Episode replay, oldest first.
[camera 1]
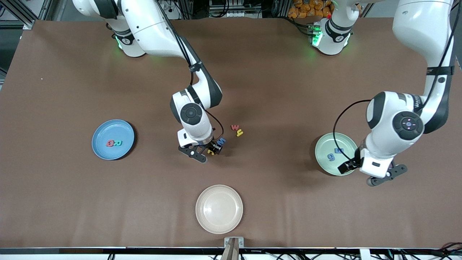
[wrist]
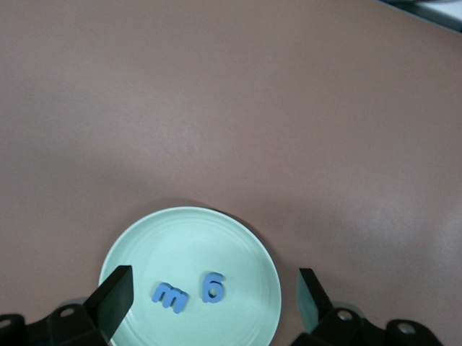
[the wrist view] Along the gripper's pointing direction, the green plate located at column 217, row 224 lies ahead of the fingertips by 15.2 centimetres.
